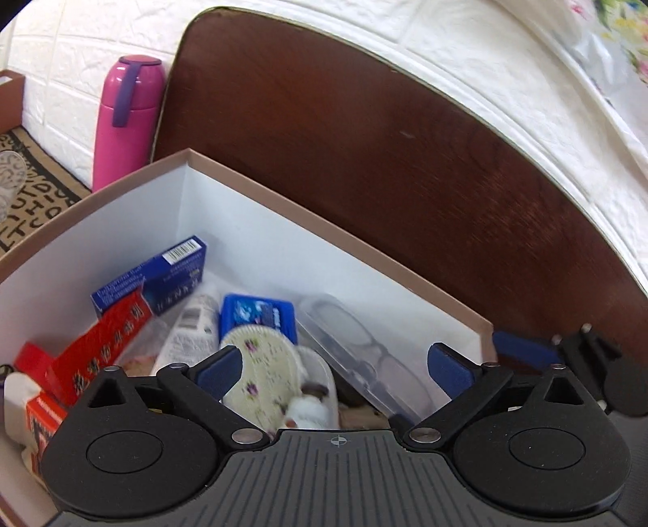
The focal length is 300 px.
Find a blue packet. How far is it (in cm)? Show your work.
Location: (259, 314)
Opposite edges: (219, 317), (295, 320)
Apparent span = sqrt((295 - 219)^2 + (320 - 317)^2) = 76 px
Physical span ≈ 6.0 cm
Depth = focal length * physical span / apparent span = 300 * 6.0 / 76 = 23.7 cm
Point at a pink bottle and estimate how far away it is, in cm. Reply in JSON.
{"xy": [125, 117], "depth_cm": 18.3}
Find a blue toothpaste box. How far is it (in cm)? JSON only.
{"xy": [157, 280], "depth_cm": 20.6}
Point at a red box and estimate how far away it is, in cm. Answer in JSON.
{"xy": [101, 345], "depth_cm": 14.2}
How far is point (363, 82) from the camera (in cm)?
17.8
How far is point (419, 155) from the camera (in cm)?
19.6
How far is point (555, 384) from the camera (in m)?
0.08
